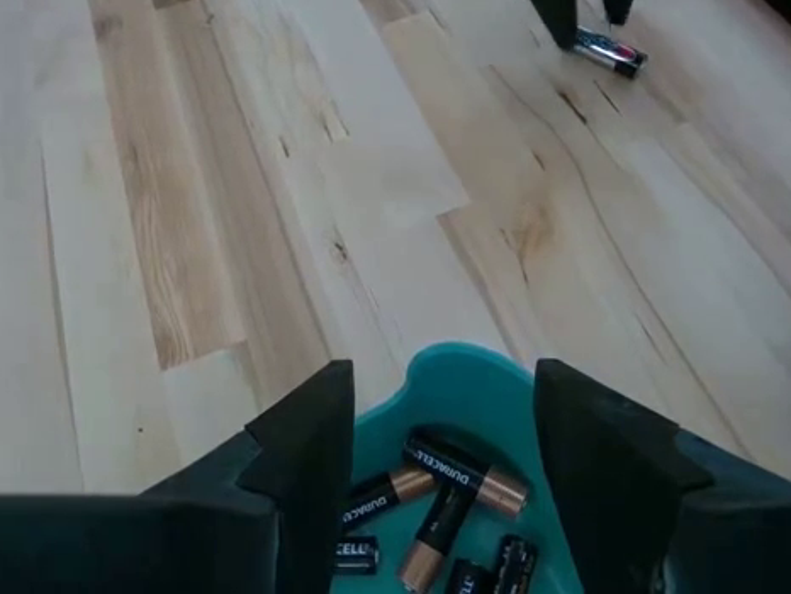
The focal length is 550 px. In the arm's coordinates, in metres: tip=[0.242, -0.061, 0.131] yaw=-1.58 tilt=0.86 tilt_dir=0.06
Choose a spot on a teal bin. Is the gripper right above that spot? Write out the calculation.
Teal bin: at (469, 389)
Where the gripper would land: (442, 485)
Gap right in the picture ~ 0.010 m
Gap up in the picture ~ 0.025 m
Picture right, in the arm's axes = (cos(yaw), sin(yaw)) = (cos(-1.58), sin(-1.58)) = (-0.009, -1.000)
Picture up, in the arm's axes = (-sin(yaw), cos(yaw)) = (1.000, -0.009)
Move = gap right * picture right + gap up * picture up = 0.010 * (-0.009, -1.000) + 0.025 * (1.000, -0.009) = (0.025, -0.010) m
Goal = tip + move = (0.242, -0.061) + (0.025, -0.010) = (0.267, -0.071) m
Distance to move = sqrt(0.025**2 + (-0.010)**2) = 0.027 m
Lined up (within 0.02 m)? 0.027 >= 0.02, so no
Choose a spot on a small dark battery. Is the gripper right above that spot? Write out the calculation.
Small dark battery: at (355, 549)
Where the gripper would land: (442, 485)
Gap right in the picture ~ -0.035 m
Gap up in the picture ~ -0.022 m
Picture right, in the arm's axes = (cos(yaw), sin(yaw)) = (cos(-1.58), sin(-1.58)) = (-0.009, -1.000)
Picture up, in the arm's axes = (-sin(yaw), cos(yaw)) = (1.000, -0.009)
Move = gap right * picture right + gap up * picture up = -0.035 * (-0.009, -1.000) + (-0.022) * (1.000, -0.009) = (-0.022, 0.035) m
Goal = tip + move = (0.242, -0.061) + (-0.022, 0.035) = (0.220, -0.026) m
Distance to move = sqrt((-0.022)**2 + 0.035**2) = 0.041 m
Lined up (within 0.02 m)? 0.041 >= 0.02, so no
